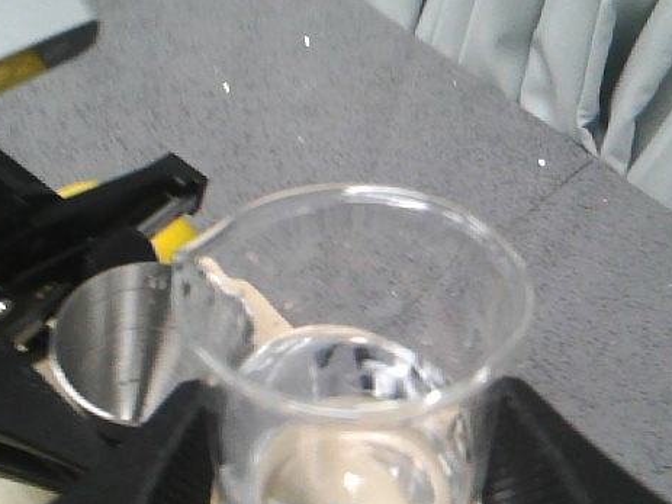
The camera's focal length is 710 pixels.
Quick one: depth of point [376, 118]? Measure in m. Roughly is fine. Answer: 0.54 m or so.
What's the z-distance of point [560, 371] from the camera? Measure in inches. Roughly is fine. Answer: Close to 17 in.
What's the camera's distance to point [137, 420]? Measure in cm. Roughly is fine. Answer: It's 17 cm away.
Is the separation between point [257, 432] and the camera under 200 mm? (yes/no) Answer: yes
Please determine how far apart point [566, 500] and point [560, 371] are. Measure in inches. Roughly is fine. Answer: ~14 in
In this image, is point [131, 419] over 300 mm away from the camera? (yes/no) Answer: no
